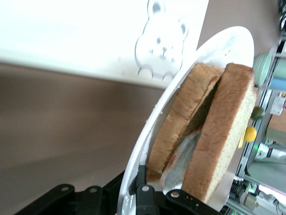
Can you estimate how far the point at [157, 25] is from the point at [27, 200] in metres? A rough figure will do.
0.24 m
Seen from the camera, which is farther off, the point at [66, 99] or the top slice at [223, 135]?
the point at [66, 99]
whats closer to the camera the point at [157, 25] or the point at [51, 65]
the point at [51, 65]
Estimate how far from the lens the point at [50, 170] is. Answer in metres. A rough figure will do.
0.17 m
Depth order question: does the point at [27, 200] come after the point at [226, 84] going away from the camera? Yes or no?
yes
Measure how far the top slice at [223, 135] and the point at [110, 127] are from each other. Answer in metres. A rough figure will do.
0.13 m
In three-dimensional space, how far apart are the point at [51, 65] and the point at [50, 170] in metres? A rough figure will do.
0.10 m
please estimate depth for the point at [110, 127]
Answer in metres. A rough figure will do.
0.22 m
